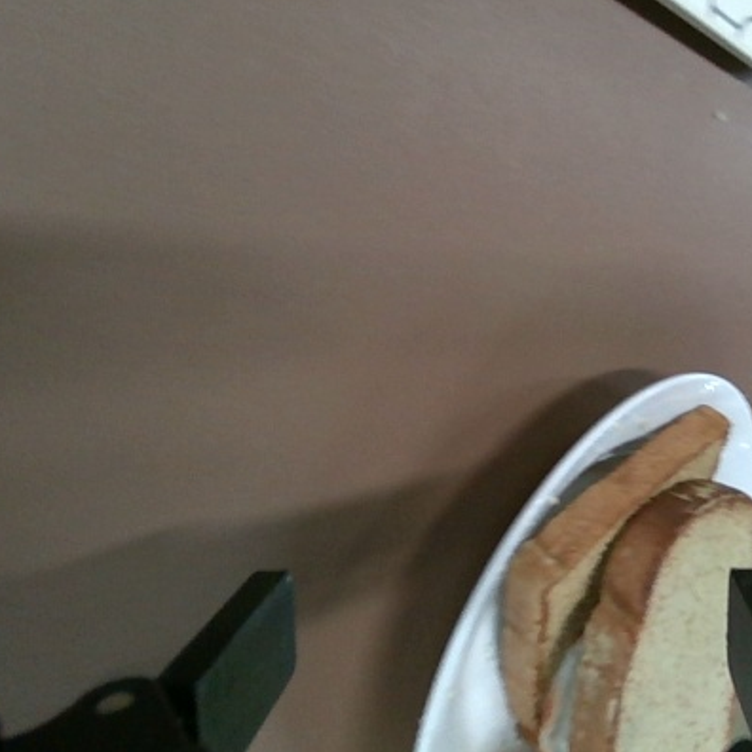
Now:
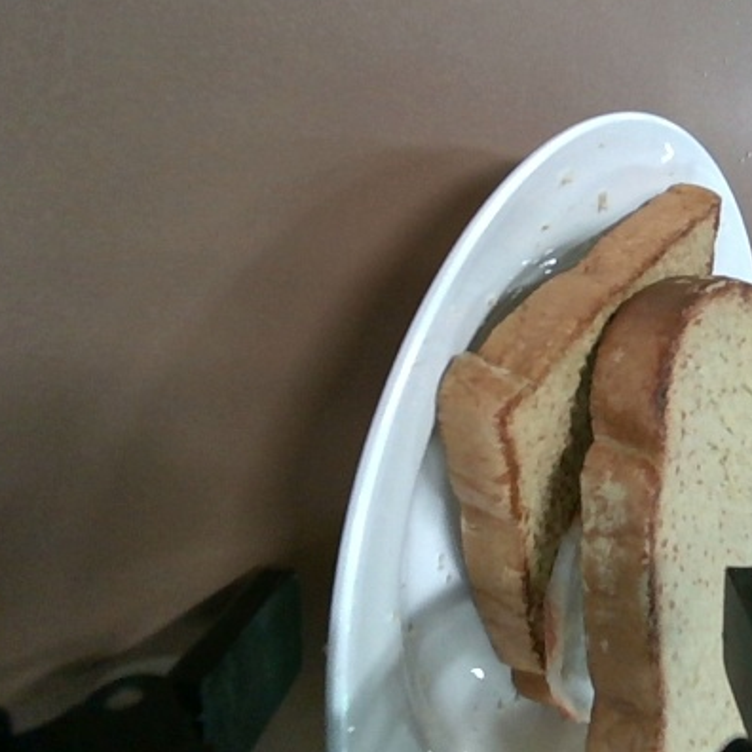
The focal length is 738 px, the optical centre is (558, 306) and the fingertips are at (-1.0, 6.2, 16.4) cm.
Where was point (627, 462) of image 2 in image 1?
[618, 624]
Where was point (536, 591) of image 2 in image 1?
[544, 681]
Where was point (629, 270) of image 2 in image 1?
[649, 484]
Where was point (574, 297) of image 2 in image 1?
[607, 504]
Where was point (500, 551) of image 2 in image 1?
[525, 656]
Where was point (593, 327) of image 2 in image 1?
[615, 526]
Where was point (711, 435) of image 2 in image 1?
[682, 606]
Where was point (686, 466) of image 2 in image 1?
[657, 630]
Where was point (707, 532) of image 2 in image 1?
[665, 671]
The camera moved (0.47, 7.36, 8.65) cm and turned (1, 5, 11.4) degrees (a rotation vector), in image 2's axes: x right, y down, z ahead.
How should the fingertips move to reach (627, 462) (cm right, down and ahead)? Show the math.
Same point in image 1: (618, 624)
Lens distortion: small
Corrected for the turn = (618, 624) rotated by (-1, -5, -11.4) degrees = (617, 625)
Disparity in y = 625 − 462 = 163 px
Pixels from centre = 625 − 306 = 319 px
Depth = (focal length × move down − pixels from centre × move ahead) ÷ disparity = (738 × 7.36 − 319 × 8.65) ÷ 163 = (5431.68 − 2759.35) ÷ 163 = 2672.33 ÷ 163 = 16.4 cm
Right of the camera = (x − centre x) × depth ÷ focal length = (627 − 558) × 16.4 ÷ 738 = 1.5 cm
Down from the camera = (y − centre y) × depth ÷ focal length = (462 − 306) × 16.4 ÷ 738 = 3.5 cm
From the fingertips = (right, down, depth) − fingertips = (1.5, 3.5, 16.4) − (-1.0, 6.2, 16.4) = (2.5, -2.7, 0.0) cm
Would closing now pinch that exact spot? no
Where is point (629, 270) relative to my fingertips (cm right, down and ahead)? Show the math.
Same point in image 1: (649, 484)
Lens distortion: small
Corrected for the turn = (649, 484) rotated by (-1, -5, -11.4) degrees = (619, 481)
Disparity in y = 481 − 270 = 211 px
Pixels from centre = 481 − 306 = 175 px
Depth = (focal length × move down − pixels from centre × move ahead) ÷ disparity = (738 × 7.36 − 175 × 8.65) ÷ 211 = (5431.68 − 1513.75) ÷ 211 = 3917.93 ÷ 211 = 18.6 cm
Right of the camera = (x − centre x) × depth ÷ focal length = (629 − 558) × 18.6 ÷ 738 = 1.8 cm
Down from the camera = (y − centre y) × depth ÷ focal length = (270 − 306) × 18.6 ÷ 738 = -0.9 cm
From the fingertips = (right, down, depth) − fingertips = (1.8, -0.9, 18.6) − (-1.0, 6.2, 16.4) = (2.8, -7.1, 2.2) cm
Would closing now pinch that exact spot? no
